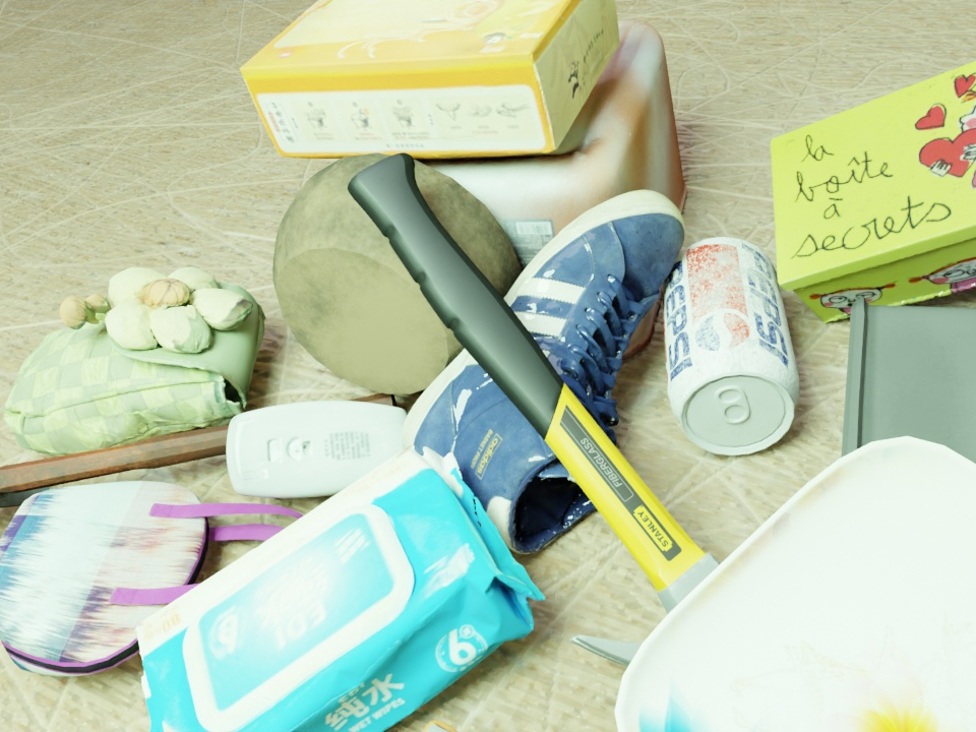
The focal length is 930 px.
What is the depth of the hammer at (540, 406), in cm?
48.6
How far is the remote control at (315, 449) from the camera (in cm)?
58.8
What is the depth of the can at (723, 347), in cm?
59.0
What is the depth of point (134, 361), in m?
0.607
